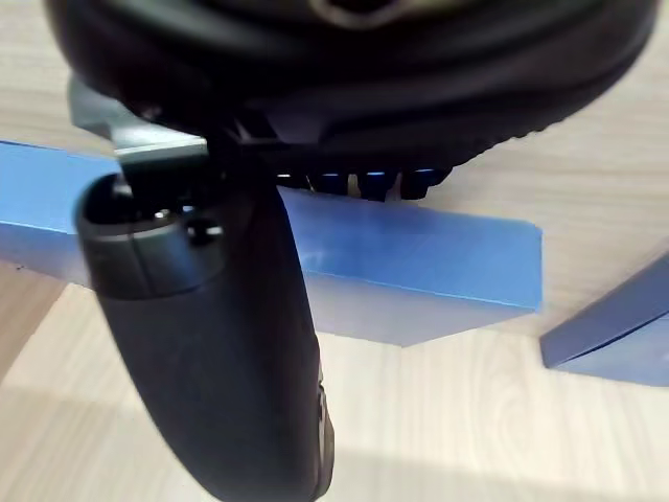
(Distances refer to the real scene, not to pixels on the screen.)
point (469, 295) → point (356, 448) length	20.2 cm
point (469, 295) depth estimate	11.3 cm
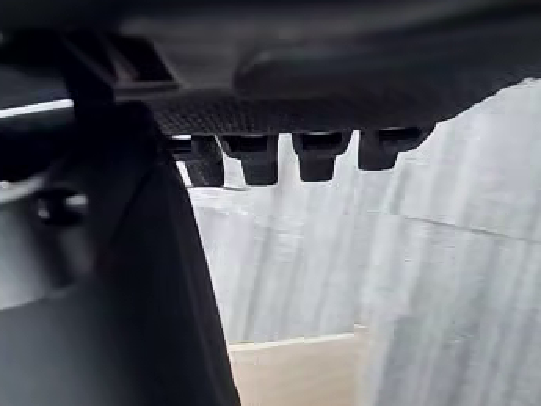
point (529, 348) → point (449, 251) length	14.8 cm
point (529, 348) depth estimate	54.7 cm
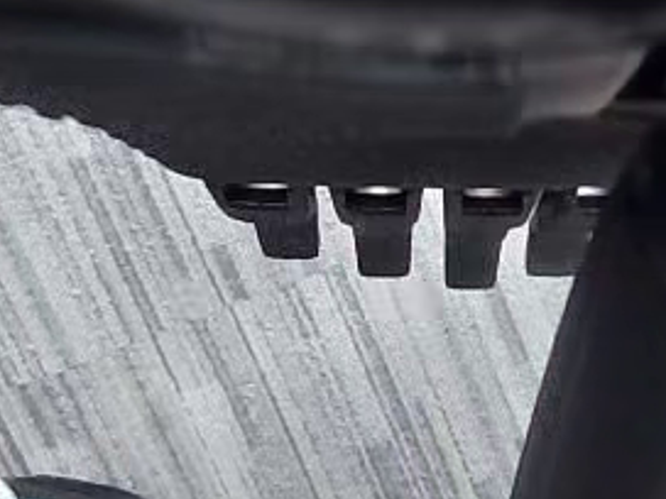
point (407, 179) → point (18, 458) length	53.2 cm
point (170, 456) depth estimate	56.4 cm
